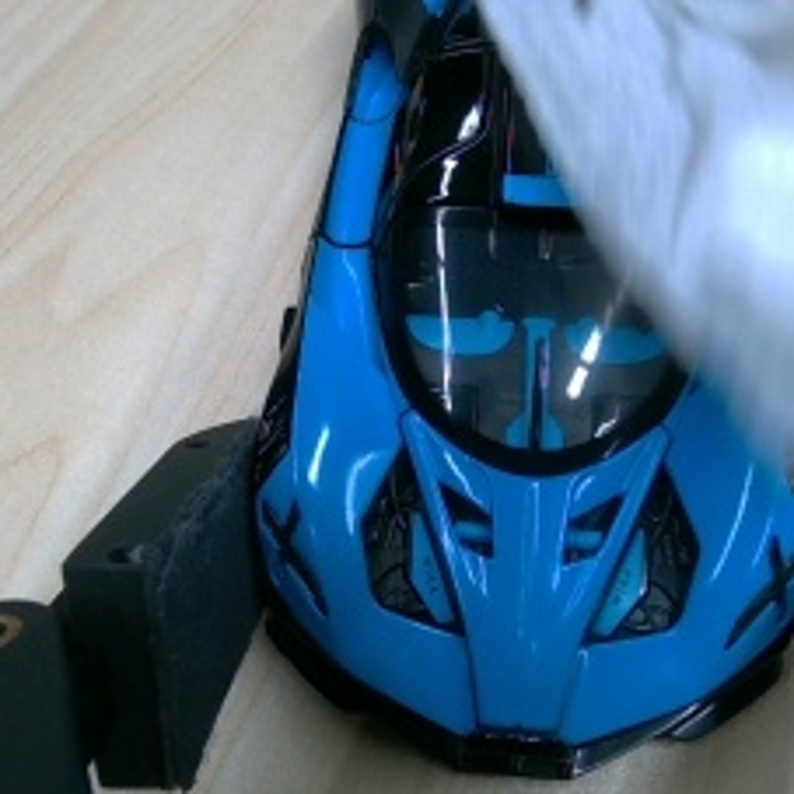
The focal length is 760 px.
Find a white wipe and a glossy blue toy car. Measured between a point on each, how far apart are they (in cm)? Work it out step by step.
White wipe: at (711, 103), depth ~ 7.6 cm
Glossy blue toy car: at (540, 547), depth ~ 7.7 cm
Gap in the image plane ~ 4.8 cm
Depth gap = 7.7 - 7.6 = 0.1 cm
Straight-line distance = sqrt(gap in the image plane**2 + depth gap**2) = sqrt(4.8**2 + 0.1**2) = 4.8 cm
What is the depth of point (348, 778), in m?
0.10
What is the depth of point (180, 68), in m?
0.15
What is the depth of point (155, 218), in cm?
13.7
